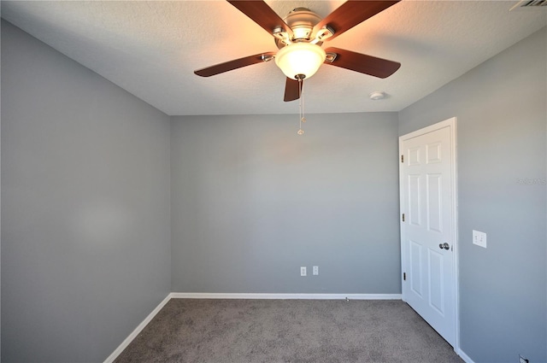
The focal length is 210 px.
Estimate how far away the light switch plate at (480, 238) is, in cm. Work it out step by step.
Edge pixels: (472, 230), (486, 248)
Actual size ≈ 17.8 cm
Apparent size = √((486 − 472)² + (248 − 230)²) = 23 px
Depth = focal length × actual size / apparent size = 210 × 17.8 / 23 = 162.5 cm
